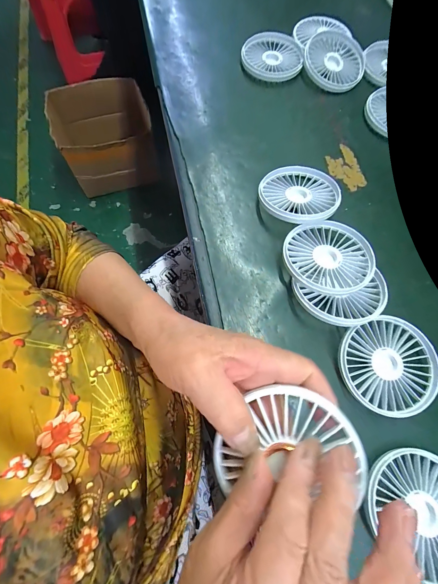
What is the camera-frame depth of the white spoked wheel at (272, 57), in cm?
38.9
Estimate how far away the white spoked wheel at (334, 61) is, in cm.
38.3
